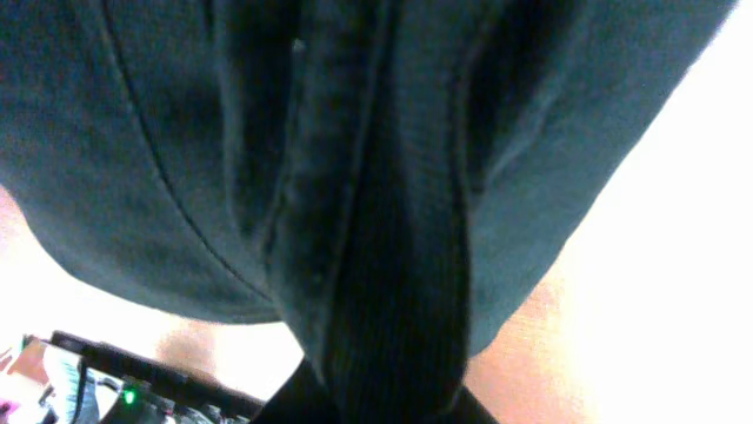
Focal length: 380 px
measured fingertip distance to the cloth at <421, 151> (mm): 51
